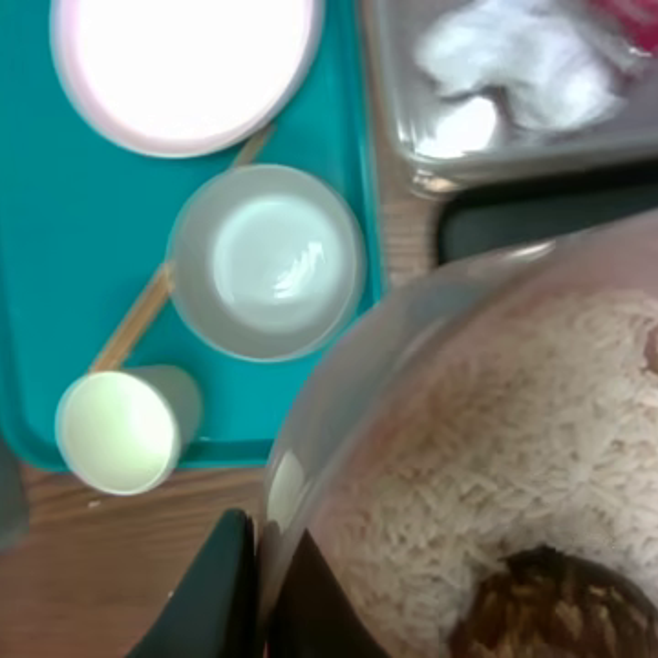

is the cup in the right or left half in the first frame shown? left
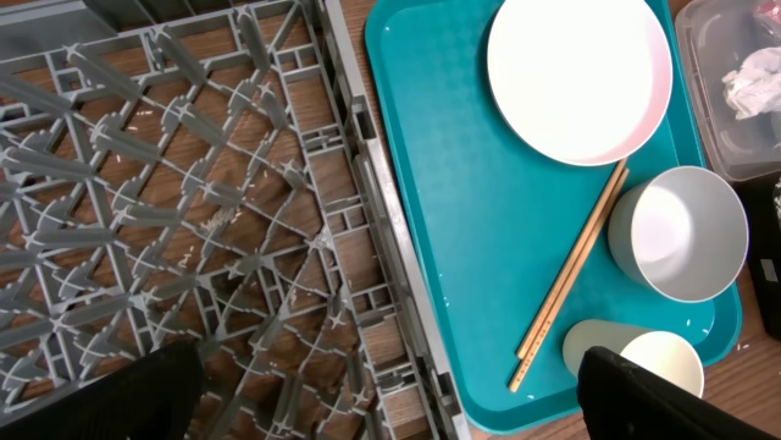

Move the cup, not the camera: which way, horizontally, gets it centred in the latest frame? left
